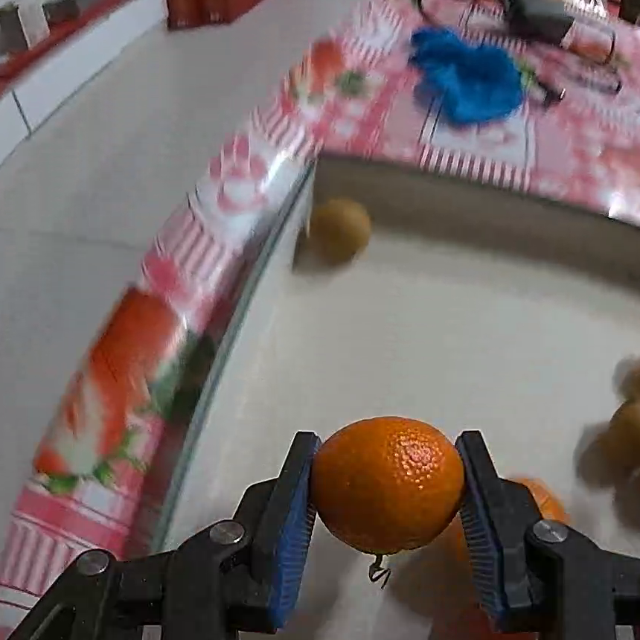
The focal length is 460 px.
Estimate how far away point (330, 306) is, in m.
0.194
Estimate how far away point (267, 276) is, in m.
0.173
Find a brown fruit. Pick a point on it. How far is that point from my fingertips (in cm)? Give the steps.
Where the fingertips would meet: at (385, 450), depth ≈ 13.1 cm
Brown fruit: at (337, 231), depth ≈ 19.4 cm
Forward = object depth - fingertip depth = 19.4 - 13.1 = 6.3 cm
Right of the fingertips ≈ -2.1 cm
Down from the fingertips ≈ -7.8 cm
Total distance = √(forward² + right² + down²) = √(6.3² + (-2.1)² + (-7.8)²) = 10.2 cm
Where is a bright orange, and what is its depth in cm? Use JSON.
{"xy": [387, 479], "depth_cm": 8.8}
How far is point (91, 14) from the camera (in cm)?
110.2
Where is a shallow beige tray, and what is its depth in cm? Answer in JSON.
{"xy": [494, 311], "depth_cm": 20.0}
